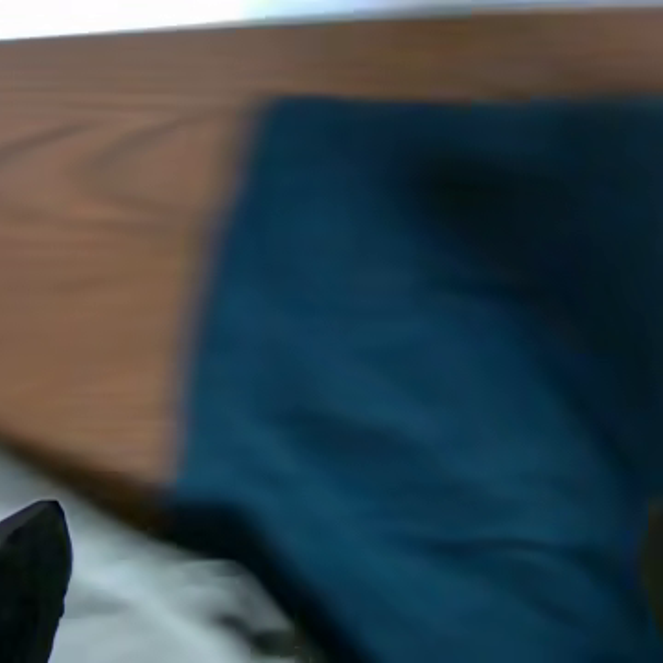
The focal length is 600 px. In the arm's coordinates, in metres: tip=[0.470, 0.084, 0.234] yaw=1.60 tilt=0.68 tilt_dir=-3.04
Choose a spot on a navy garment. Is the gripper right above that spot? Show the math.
Navy garment: at (487, 360)
Spot straight below the gripper: (371, 501)
Error right in the image ~ 0.065 m
Error up in the image ~ 0.079 m
Image right, in the arm's axes = (cos(yaw), sin(yaw)) = (cos(1.60), sin(1.60)) = (-0.029, 1.000)
Image up, in the arm's axes = (-sin(yaw), cos(yaw)) = (-1.000, -0.029)
Move = error right * image right + error up * image up = 0.065 * (-0.029, 1.000) + 0.079 * (-1.000, -0.029) = (-0.081, 0.063) m
Goal = tip + move = (0.470, 0.084) + (-0.081, 0.063) = (0.389, 0.147) m
Length of the move = sqrt((-0.081)**2 + 0.063**2) = 0.103 m
Lined up (within 0.02 m)? 0.103 >= 0.02, so no
